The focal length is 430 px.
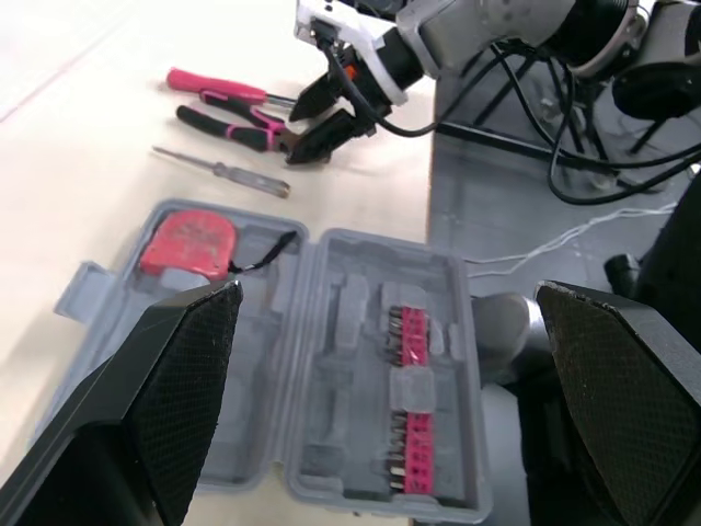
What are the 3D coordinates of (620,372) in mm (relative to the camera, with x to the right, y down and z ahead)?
(44, 18, 69)

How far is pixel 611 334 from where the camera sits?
0.235 feet

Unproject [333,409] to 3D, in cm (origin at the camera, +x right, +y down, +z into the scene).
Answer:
(-1.1, 9.1, 26.5)

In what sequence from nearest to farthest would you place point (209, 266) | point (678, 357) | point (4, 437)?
point (678, 357) < point (4, 437) < point (209, 266)

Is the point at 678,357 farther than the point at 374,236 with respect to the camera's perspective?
No

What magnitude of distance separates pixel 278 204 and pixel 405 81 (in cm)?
15.0

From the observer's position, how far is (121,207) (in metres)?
0.342

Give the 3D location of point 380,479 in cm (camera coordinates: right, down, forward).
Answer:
(1.7, 12.5, 24.6)

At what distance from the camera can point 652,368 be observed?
0.062 m

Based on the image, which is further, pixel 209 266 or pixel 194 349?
pixel 209 266

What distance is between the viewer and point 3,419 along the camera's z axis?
234 millimetres

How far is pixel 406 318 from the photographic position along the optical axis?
30.8cm

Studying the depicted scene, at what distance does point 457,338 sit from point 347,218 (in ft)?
0.463

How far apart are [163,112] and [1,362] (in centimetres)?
27.7

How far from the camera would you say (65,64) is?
459 millimetres

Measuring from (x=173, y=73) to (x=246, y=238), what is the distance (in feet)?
0.747

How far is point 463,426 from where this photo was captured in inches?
10.72

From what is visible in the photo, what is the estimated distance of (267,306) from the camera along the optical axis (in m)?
0.301

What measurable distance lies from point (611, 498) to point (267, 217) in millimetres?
301

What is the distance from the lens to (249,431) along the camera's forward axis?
245 millimetres

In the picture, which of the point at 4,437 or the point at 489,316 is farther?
the point at 489,316

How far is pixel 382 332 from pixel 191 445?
0.785 ft

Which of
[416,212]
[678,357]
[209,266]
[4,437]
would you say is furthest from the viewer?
[416,212]
